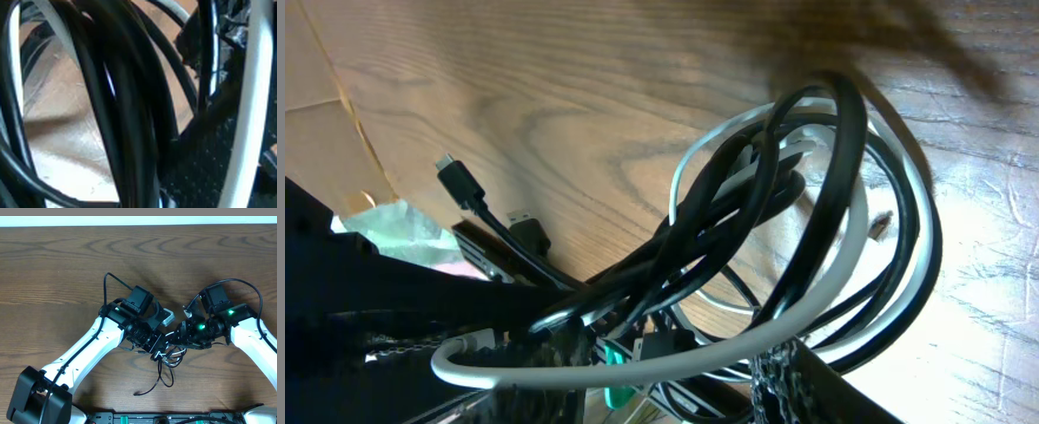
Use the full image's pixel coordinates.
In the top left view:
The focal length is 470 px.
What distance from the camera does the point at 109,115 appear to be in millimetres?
99

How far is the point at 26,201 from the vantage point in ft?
0.477

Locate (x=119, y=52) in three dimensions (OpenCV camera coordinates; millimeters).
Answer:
(-4, -11, 99)

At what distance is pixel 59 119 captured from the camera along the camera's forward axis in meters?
0.208

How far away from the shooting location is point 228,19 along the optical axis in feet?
0.328

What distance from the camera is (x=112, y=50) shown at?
0.100 metres

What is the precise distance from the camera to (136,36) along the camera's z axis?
0.328ft

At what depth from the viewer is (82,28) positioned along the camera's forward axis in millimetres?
107

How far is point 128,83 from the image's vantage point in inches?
3.81

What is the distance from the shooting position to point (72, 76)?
20.9cm
